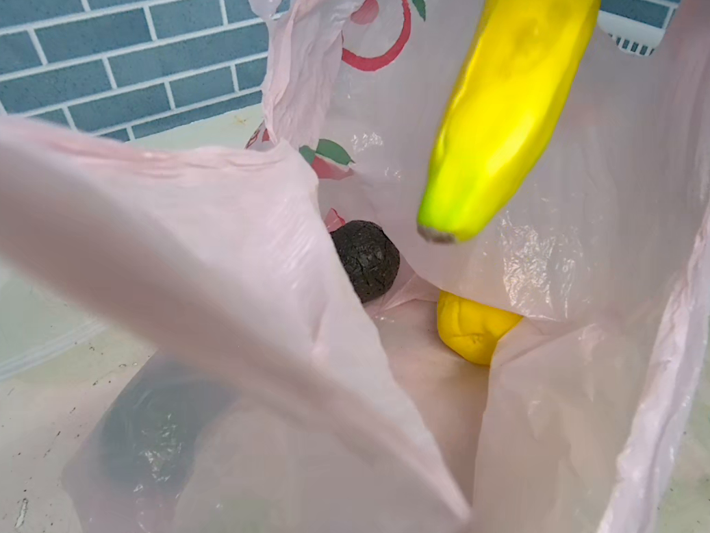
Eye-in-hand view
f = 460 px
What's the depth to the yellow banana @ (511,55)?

12.7 cm from the camera.

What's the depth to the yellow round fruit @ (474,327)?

30.2 cm from the camera.

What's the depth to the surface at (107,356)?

34.8 cm from the camera.

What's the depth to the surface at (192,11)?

57.9 cm from the camera.

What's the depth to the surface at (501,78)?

12.7 cm from the camera.

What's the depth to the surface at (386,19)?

22.8 cm from the camera.

